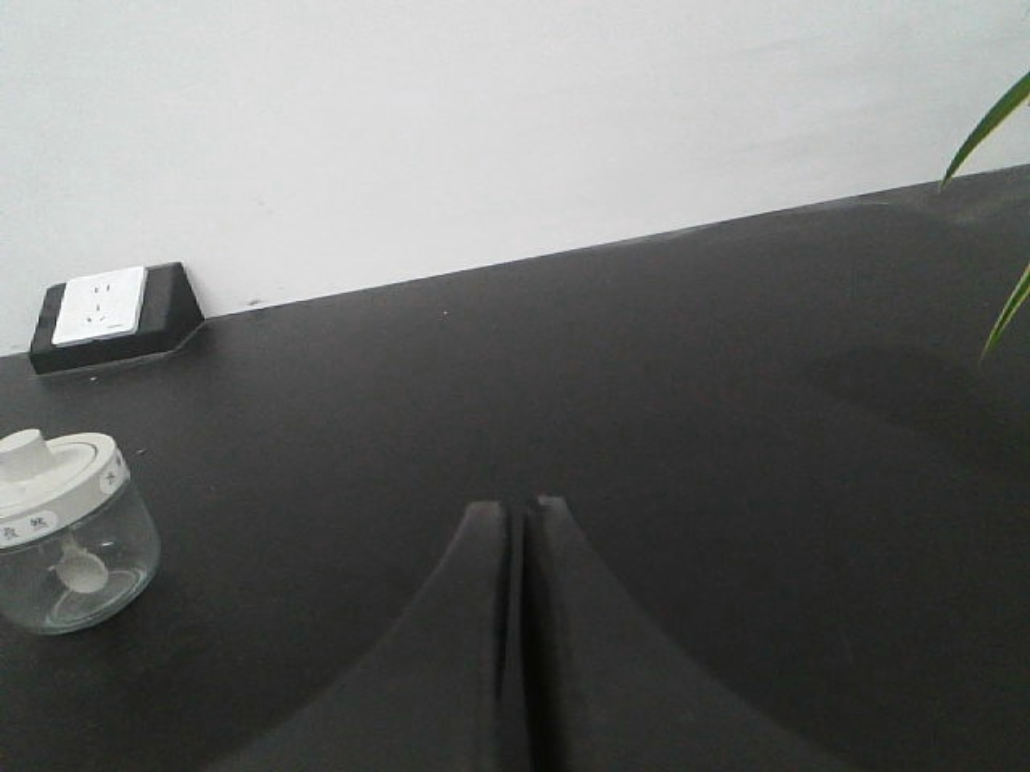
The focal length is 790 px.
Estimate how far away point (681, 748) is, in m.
0.062
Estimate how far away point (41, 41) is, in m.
0.760
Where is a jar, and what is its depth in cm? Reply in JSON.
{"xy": [66, 536], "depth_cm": 38.3}
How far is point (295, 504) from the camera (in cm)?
48.3
